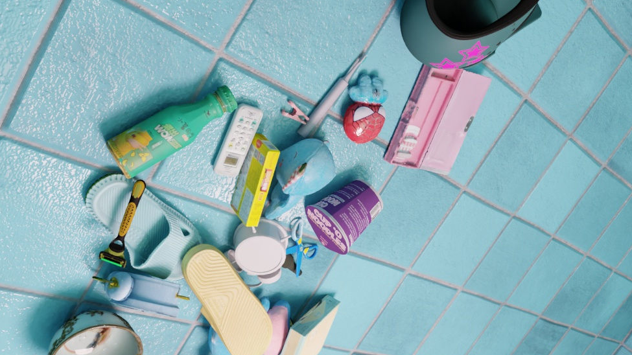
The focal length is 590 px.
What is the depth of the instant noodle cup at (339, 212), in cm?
120.5
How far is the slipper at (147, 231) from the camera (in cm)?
101.2
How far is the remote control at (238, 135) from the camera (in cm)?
103.3
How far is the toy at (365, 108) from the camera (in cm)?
112.5
